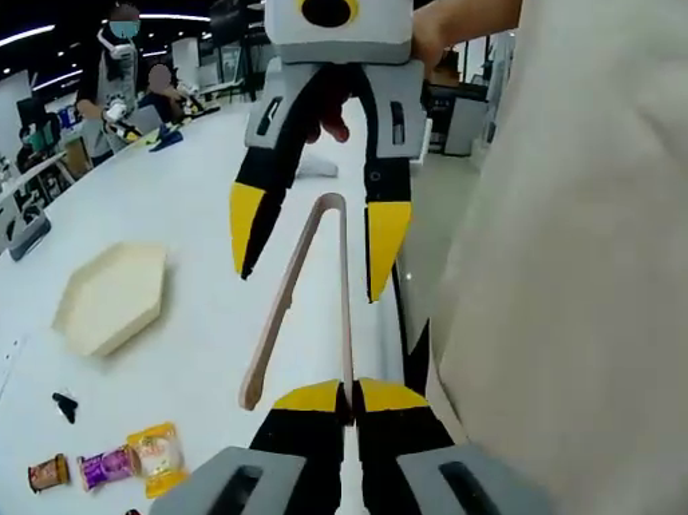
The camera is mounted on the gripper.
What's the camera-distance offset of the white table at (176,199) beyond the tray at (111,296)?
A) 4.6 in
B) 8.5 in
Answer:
B
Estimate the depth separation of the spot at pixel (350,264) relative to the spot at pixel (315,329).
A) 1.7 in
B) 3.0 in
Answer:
B
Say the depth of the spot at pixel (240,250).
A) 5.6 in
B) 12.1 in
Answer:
A
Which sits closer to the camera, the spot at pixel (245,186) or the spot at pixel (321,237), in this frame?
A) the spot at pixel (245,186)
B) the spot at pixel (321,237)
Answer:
A
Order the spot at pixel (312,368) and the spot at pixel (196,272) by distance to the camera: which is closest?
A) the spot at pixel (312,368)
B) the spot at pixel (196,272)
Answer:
A
